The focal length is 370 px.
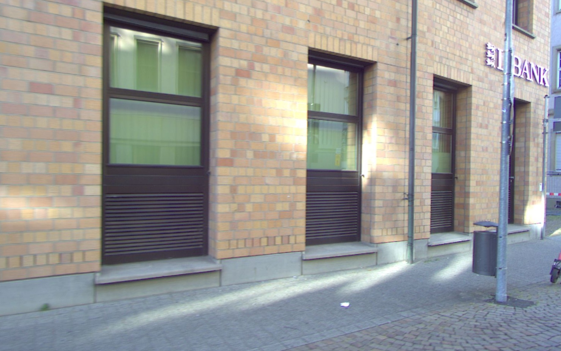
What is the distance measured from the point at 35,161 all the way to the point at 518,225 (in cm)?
1067

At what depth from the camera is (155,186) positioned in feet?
16.9

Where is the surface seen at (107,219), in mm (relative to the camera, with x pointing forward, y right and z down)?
(4809, -2246, 550)

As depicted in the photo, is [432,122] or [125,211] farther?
[432,122]

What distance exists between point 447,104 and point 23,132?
8.26 m

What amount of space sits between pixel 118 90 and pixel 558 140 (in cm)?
2297

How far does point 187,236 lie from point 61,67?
2602mm

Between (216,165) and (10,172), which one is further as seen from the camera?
(216,165)

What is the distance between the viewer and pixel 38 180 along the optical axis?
4.12 meters

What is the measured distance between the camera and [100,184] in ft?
15.7

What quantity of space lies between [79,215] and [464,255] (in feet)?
22.8

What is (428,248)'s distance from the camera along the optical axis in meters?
7.56

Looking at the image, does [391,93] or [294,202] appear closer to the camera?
[294,202]

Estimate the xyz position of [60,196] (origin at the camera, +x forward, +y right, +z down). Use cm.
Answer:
(426, -254, 23)

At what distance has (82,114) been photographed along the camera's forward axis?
14.3ft

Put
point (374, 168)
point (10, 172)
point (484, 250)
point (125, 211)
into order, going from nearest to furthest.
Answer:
point (10, 172) < point (125, 211) < point (484, 250) < point (374, 168)

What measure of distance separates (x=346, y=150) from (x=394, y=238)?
6.01 feet

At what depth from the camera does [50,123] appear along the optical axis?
13.8 ft

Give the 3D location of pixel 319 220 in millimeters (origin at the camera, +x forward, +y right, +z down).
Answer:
(6602, 682, 753)

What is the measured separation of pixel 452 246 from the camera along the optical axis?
8.06m

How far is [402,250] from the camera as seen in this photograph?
7104 mm

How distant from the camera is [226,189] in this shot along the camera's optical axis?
5.28 metres

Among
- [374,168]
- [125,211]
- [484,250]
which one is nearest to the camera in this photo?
[125,211]
